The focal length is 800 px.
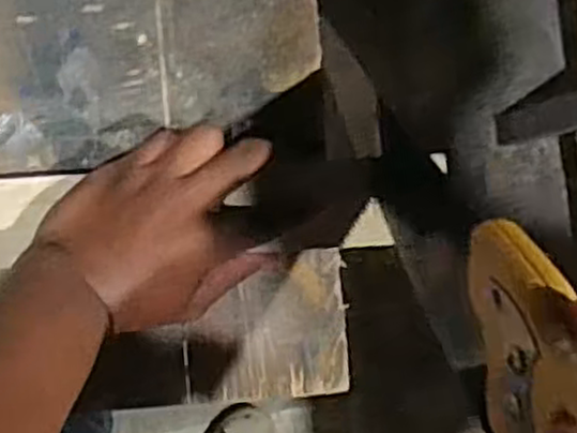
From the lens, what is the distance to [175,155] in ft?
1.363

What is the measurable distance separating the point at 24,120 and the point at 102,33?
6.8 centimetres

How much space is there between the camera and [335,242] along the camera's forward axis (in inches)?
18.28

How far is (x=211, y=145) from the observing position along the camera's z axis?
417mm

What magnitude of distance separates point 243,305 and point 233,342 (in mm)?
22

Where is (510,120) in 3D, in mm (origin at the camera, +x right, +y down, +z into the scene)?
(324, -143, 1250)

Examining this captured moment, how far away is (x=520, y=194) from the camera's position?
1.333 metres

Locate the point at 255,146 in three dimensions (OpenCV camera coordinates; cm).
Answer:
(-1.9, -3.7, 42.7)

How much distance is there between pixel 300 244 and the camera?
465 millimetres

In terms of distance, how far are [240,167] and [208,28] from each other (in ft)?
0.329

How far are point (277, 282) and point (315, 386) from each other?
64mm

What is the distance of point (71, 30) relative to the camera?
1.490 ft

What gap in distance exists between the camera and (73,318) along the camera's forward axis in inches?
14.07

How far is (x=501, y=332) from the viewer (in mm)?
314

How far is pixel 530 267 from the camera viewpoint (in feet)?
0.987

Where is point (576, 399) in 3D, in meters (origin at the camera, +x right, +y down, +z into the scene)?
(0.090, 0.058, 0.271)
